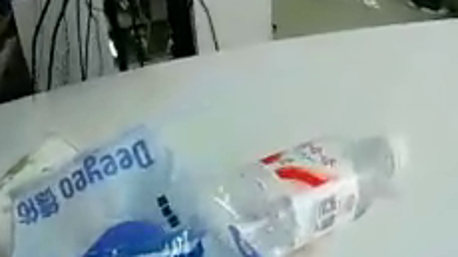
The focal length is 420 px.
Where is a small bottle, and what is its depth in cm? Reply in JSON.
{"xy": [291, 196], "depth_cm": 23.1}
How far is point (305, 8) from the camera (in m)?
3.02
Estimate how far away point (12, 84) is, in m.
2.00
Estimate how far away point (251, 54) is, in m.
0.52
